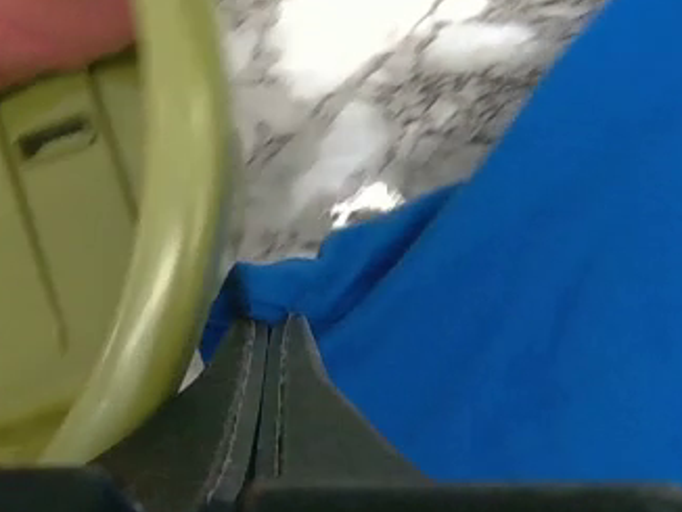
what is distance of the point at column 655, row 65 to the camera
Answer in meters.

0.249 meters.

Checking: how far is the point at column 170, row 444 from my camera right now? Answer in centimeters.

8.7 centimeters.

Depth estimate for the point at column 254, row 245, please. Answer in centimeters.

26.5 centimeters.

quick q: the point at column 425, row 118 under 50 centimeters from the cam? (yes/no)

Yes.

